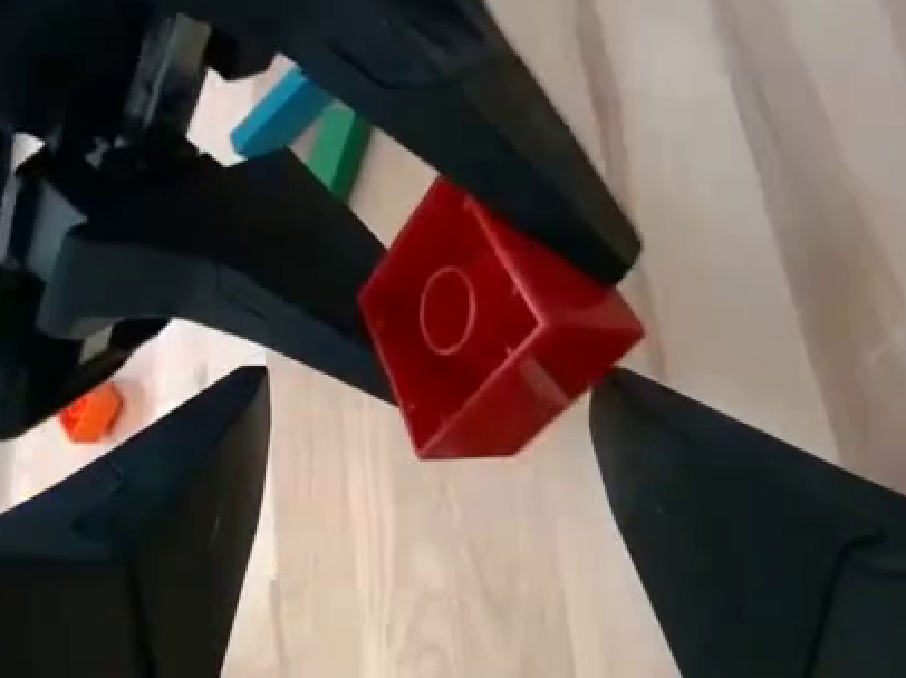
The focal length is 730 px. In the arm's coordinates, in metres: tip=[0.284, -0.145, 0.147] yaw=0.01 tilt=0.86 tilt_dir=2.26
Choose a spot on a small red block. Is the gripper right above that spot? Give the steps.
Small red block: at (500, 331)
Going straight down, the gripper lands at: (427, 409)
Error right in the image ~ 0.017 m
Error up in the image ~ 0.008 m
Image right, in the arm's axes = (cos(yaw), sin(yaw)) = (cos(0.01), sin(0.01)) = (1.000, 0.010)
Image up, in the arm's axes = (-sin(yaw), cos(yaw)) = (-0.010, 1.000)
Move = error right * image right + error up * image up = 0.017 * (1.000, 0.010) + 0.008 * (-0.010, 1.000) = (0.017, 0.008) m
New position = tip + move = (0.284, -0.145) + (0.017, 0.008) = (0.301, -0.137) m
Length of the move = sqrt(0.017**2 + 0.008**2) = 0.019 m
Lined up (within 0.02 m)? 0.019 < 0.02, so yes
